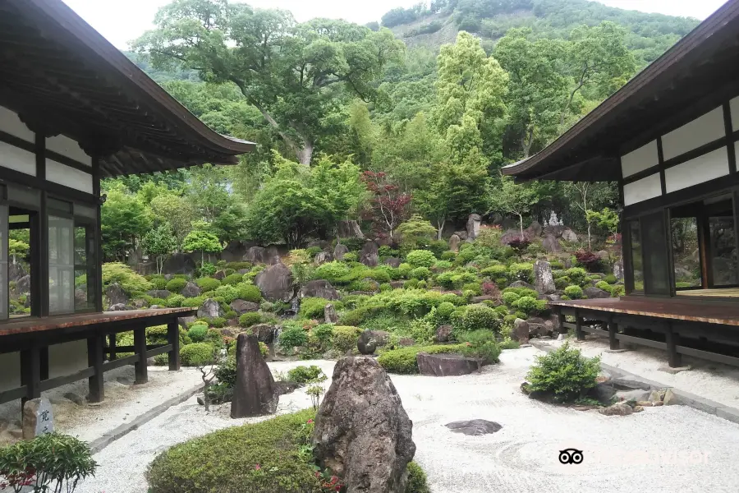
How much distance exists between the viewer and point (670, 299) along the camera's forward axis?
9.44 metres

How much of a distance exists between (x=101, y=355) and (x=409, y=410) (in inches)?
184

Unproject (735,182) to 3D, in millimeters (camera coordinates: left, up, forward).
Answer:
(-5367, 934, 7320)

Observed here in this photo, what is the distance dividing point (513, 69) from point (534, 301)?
20.0 meters

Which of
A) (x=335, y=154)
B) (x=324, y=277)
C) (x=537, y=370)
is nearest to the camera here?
(x=537, y=370)

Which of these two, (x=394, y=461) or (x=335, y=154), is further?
(x=335, y=154)

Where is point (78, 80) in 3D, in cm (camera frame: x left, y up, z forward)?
(321, 184, 551)

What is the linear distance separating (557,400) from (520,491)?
3.03m

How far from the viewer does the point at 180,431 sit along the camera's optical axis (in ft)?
19.8

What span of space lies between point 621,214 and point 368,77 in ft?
77.1

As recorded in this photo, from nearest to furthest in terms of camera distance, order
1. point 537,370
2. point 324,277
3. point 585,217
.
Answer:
point 537,370 < point 324,277 < point 585,217

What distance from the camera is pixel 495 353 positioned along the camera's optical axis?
9891mm

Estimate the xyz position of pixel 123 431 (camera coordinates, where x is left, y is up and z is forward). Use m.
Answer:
(2.93, -2.21, 5.95)

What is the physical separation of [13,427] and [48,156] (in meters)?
4.02

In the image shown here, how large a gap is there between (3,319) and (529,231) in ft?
73.4

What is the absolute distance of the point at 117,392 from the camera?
8.10m

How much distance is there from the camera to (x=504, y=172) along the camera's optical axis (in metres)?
12.4

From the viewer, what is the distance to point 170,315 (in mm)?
9859

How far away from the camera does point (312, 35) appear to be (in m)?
29.1

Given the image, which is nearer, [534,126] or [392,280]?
[392,280]

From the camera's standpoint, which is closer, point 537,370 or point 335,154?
point 537,370

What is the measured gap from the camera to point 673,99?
7789 mm

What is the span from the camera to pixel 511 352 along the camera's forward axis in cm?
1138
